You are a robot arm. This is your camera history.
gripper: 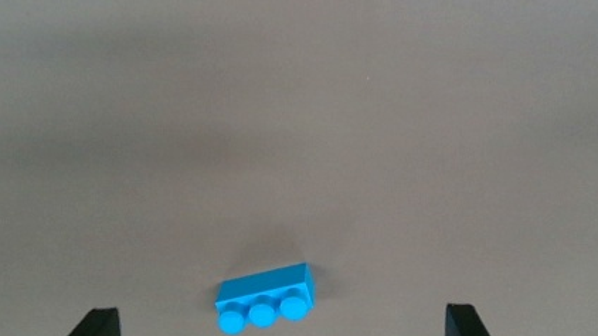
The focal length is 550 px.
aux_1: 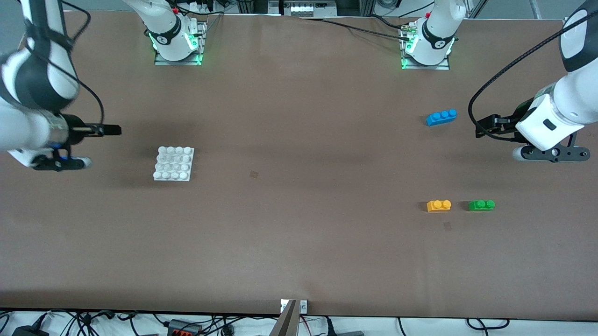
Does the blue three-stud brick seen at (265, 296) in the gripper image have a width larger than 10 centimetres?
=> Nope.
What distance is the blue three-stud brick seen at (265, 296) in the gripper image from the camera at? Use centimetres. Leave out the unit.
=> 55.1
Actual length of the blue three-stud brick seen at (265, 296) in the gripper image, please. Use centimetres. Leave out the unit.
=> 10.1
